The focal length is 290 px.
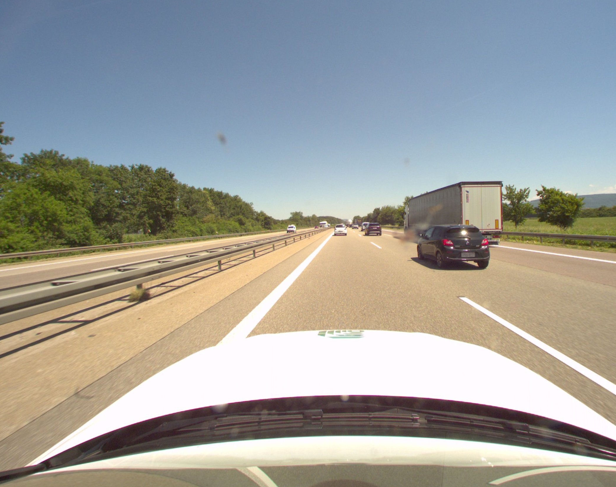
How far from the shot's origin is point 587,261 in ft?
31.7

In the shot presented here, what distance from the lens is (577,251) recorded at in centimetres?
1283

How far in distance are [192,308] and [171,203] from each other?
41.4m

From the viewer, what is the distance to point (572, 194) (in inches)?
903

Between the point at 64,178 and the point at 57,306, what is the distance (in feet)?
120

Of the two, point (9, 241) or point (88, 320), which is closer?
point (88, 320)

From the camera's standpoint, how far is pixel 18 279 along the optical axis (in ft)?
41.3

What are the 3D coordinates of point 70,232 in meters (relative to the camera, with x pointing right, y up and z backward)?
(-21.90, 1.15, -29.16)

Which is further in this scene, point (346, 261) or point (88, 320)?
point (346, 261)

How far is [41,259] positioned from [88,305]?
2523 centimetres

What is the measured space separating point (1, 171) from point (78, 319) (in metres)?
41.6

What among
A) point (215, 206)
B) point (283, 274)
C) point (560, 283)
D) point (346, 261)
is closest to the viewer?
point (560, 283)

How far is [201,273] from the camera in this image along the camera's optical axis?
391 inches

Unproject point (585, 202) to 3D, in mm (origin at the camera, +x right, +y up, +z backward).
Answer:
(23805, 3431, -21815)

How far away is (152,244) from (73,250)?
40.9 ft

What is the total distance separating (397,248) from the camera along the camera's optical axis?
17.1 m

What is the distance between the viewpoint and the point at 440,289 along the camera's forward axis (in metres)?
6.31

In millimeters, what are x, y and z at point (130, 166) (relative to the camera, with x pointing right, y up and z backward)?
(-35815, 15698, -61427)

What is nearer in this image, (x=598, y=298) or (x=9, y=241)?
(x=598, y=298)

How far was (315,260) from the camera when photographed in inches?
484

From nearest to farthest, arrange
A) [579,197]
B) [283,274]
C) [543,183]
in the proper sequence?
1. [283,274]
2. [579,197]
3. [543,183]

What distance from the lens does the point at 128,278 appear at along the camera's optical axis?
19.0 feet

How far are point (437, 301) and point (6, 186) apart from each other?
4536 centimetres
